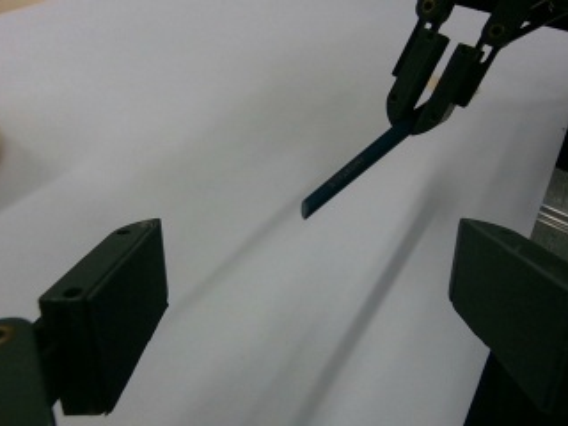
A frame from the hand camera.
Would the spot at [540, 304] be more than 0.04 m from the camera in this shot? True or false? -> true
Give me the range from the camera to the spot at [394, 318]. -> It's about 19 cm away.
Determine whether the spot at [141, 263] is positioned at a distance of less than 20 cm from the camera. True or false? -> true
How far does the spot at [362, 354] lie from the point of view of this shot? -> Around 17 cm.
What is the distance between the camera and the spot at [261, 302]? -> 19 cm from the camera.
